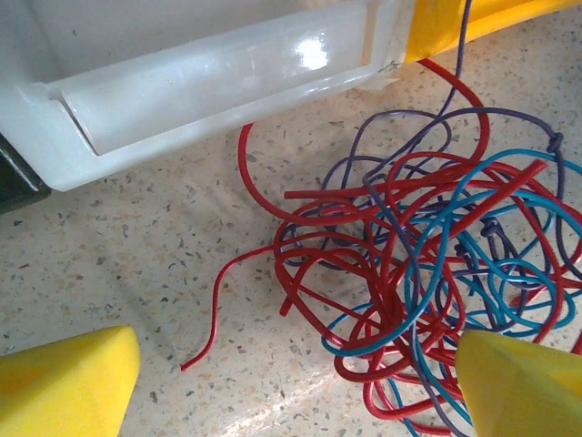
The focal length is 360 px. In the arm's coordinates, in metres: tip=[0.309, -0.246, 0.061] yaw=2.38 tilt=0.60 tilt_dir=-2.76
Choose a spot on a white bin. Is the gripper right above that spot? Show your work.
White bin: pixel (112, 84)
Where the gripper would land: (262, 312)
Gap right in the picture: about -0.047 m
Gap up in the picture: about 0.067 m
Picture right, in the arm's axes = (cos(yaw), sin(yaw)) = (cos(2.38), sin(2.38)) = (-0.724, 0.690)
Picture up, in the arm's axes = (-sin(yaw), cos(yaw)) = (-0.690, -0.724)
Move = gap right * picture right + gap up * picture up = -0.047 * (-0.724, 0.690) + 0.067 * (-0.690, -0.724) = (-0.012, -0.081) m
New position = tip + move = (0.309, -0.246) + (-0.012, -0.081) = (0.297, -0.327) m
Length of the move = sqrt((-0.012)^2 + (-0.081)^2) = 0.082 m
Lined up (within 0.02 m)? 0.082 >= 0.02, so no
